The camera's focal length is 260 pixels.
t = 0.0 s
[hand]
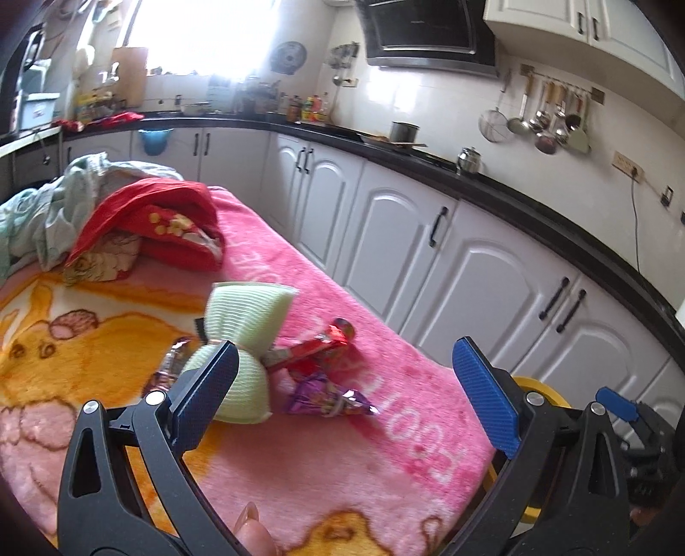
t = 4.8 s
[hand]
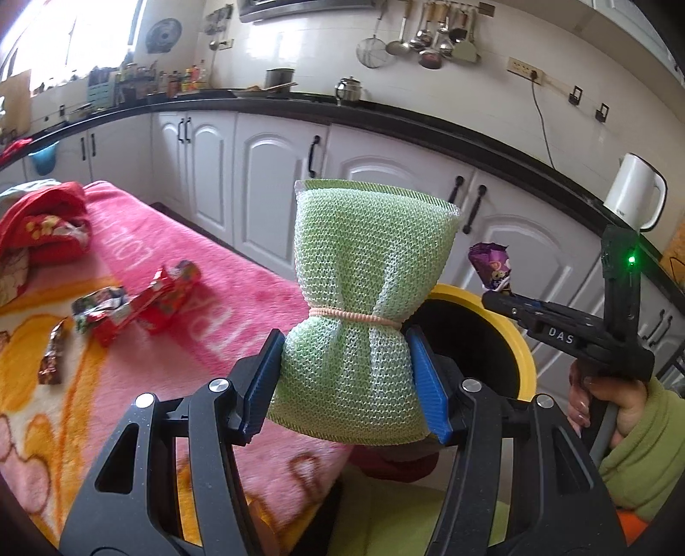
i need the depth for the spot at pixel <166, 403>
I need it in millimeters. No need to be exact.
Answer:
68 mm.
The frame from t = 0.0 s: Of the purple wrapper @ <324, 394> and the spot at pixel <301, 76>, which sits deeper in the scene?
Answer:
The spot at pixel <301, 76>.
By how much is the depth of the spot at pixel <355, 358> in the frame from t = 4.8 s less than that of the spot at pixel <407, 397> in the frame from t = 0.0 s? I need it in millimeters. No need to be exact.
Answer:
151 mm.
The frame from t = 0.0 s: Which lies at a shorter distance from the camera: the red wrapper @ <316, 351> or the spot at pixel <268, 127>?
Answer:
The red wrapper @ <316, 351>.
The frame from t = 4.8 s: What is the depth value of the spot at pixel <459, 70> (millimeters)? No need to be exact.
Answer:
780 mm.
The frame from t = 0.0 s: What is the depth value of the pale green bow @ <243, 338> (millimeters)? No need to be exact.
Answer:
196 mm.
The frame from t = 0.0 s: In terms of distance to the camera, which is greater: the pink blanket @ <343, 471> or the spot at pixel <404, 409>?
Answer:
The spot at pixel <404, 409>.
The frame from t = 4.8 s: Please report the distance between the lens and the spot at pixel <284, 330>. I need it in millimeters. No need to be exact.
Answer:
249 mm.
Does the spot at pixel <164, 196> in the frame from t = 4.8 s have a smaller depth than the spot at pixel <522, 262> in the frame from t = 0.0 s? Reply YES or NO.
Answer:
NO.
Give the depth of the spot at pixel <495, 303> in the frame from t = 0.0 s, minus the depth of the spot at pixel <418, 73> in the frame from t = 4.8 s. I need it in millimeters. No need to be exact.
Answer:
-239 mm.
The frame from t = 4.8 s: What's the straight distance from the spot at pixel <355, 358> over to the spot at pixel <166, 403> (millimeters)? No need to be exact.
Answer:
76 mm.
